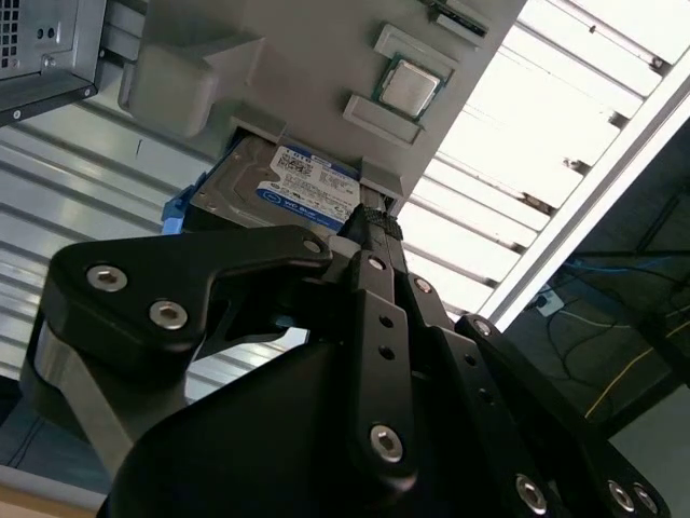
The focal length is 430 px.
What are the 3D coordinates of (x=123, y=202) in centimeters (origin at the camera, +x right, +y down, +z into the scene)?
(-18.3, -4.4, 35.4)

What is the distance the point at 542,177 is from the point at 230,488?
0.34 meters

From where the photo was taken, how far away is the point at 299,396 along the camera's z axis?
0.254 ft

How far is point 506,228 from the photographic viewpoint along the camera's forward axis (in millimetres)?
357

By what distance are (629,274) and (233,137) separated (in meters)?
1.38

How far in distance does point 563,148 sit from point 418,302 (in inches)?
10.48

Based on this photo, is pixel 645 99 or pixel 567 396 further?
pixel 567 396

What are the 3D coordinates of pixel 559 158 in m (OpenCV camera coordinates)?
(0.166, -0.075, 0.326)

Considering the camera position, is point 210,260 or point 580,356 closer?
point 210,260

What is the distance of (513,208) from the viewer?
1.141 feet

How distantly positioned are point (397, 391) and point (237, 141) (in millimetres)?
229

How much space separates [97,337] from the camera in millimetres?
70

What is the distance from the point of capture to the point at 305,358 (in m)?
0.09

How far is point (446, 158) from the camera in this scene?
0.33 metres

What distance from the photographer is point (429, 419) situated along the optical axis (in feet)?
0.28

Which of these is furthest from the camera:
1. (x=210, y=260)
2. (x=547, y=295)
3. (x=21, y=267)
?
(x=547, y=295)

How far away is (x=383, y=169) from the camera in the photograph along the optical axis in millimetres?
322

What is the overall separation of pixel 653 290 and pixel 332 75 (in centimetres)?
143.1

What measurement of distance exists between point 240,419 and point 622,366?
1801 millimetres

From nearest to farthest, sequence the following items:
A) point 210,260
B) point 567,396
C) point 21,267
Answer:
point 210,260 < point 21,267 < point 567,396

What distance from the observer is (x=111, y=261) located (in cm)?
7.9

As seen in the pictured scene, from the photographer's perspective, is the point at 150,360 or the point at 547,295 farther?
the point at 547,295

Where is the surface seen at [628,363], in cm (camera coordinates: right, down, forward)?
(101.0, 38.1, 150.0)
